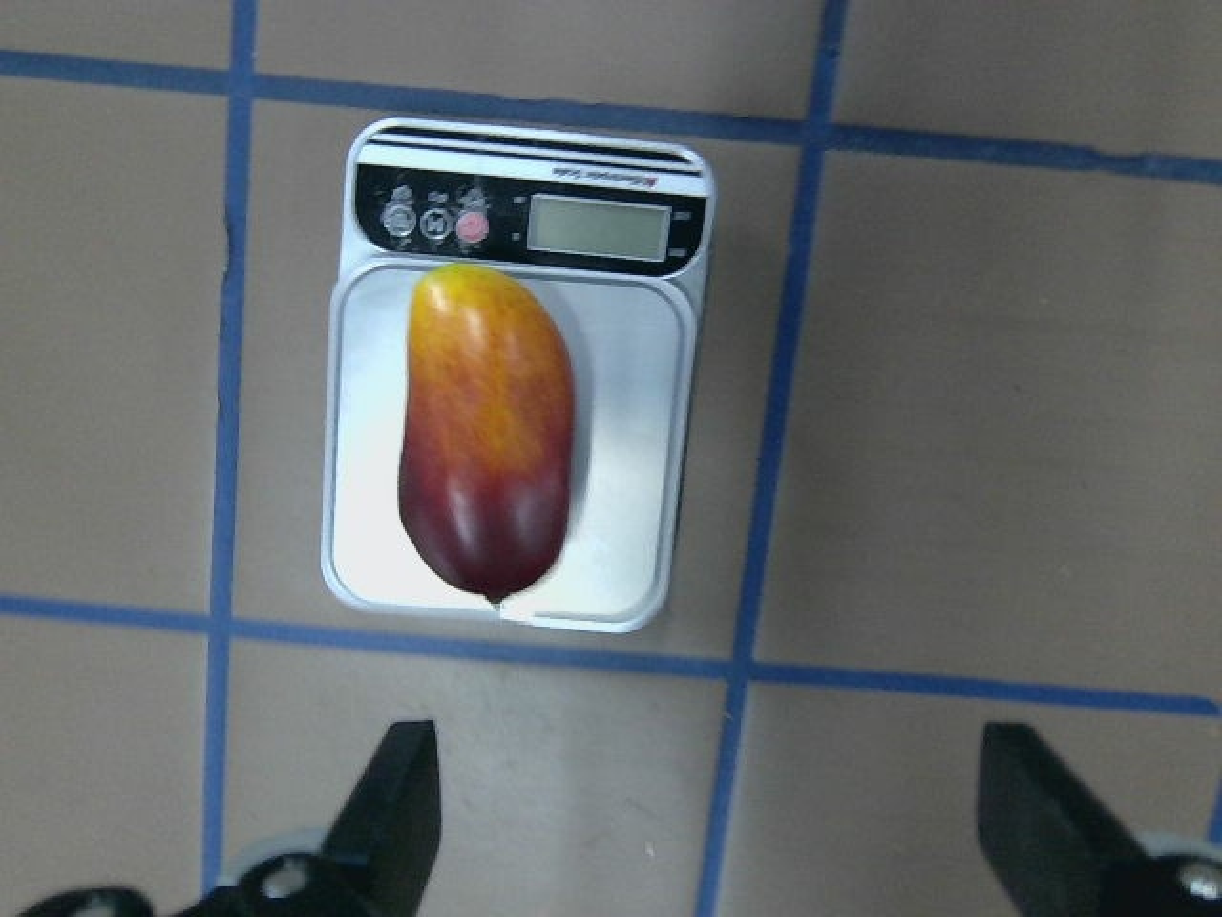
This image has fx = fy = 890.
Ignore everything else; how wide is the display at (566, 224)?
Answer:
2.1 cm.
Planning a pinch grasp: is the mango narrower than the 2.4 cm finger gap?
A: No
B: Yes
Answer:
A
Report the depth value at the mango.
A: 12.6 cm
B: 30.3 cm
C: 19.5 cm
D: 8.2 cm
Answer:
B
